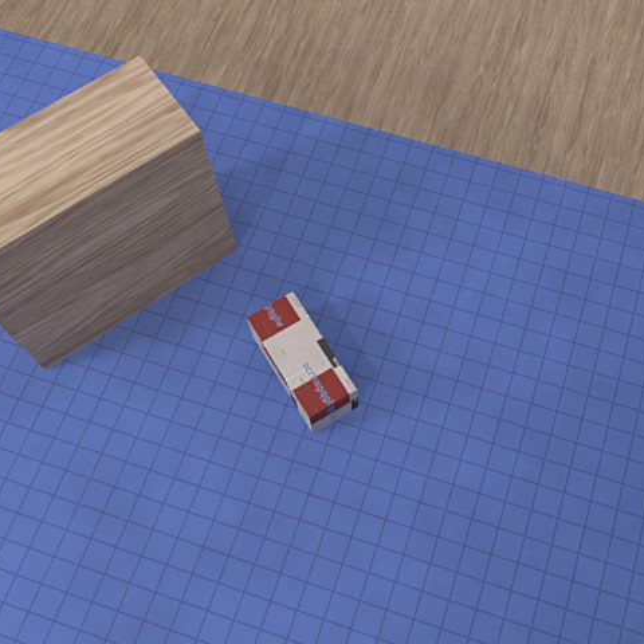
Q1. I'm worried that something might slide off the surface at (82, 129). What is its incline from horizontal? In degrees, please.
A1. Roughly 0°

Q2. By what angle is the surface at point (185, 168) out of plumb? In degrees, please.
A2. Roughly 0°

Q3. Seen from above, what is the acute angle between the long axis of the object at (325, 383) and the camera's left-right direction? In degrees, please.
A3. Roughly 59°

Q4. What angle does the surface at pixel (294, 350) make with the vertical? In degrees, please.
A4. Roughly 90°

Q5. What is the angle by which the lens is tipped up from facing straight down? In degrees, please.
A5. Roughly 24°

